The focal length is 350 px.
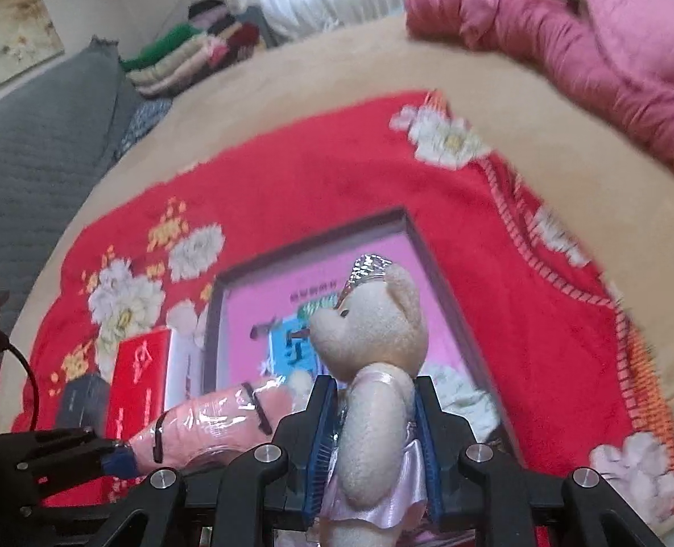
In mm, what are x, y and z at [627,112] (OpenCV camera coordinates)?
(411, -249, 340)

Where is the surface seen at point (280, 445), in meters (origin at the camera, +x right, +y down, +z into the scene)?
(-0.016, 0.045, 0.084)

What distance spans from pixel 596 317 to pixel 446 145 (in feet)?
1.014

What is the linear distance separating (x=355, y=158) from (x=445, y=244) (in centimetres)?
20.7

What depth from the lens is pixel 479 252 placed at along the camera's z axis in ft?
1.028

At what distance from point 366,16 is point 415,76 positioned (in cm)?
204.6

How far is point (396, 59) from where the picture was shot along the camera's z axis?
812 mm

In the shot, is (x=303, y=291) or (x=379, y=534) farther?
(x=303, y=291)

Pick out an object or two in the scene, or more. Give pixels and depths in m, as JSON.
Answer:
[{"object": "tan bed", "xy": [582, 134], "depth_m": 0.403}, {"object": "pink satin skirt", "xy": [408, 496], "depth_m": 0.078}]

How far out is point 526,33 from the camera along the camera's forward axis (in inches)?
21.12

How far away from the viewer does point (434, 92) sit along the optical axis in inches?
22.92

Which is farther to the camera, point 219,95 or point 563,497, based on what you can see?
point 219,95

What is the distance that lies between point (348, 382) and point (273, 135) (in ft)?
2.036

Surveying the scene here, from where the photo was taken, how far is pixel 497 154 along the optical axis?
1.217 feet

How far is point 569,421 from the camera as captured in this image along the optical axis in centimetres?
19.0

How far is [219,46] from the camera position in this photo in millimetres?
1556

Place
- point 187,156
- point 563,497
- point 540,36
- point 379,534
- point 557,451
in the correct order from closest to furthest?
point 563,497 < point 379,534 < point 557,451 < point 540,36 < point 187,156

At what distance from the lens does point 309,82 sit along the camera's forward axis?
0.867 m
